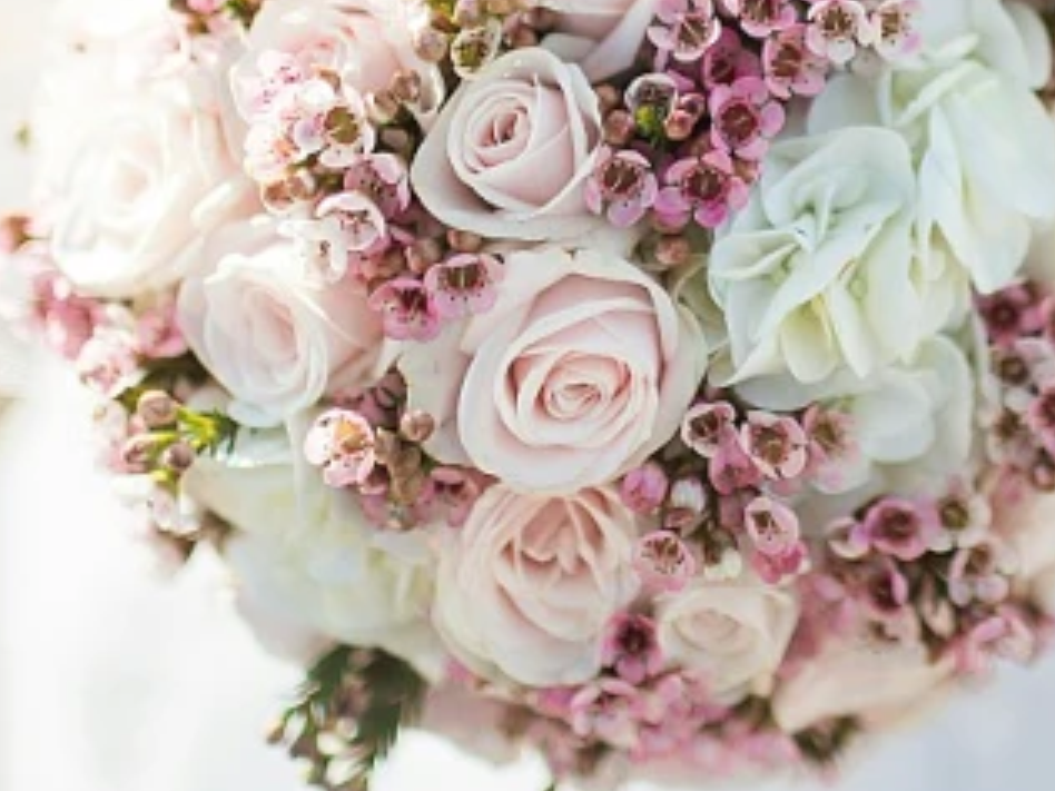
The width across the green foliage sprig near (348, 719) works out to 3.0 centimeters.
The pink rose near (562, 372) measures 5.1 centimeters across.
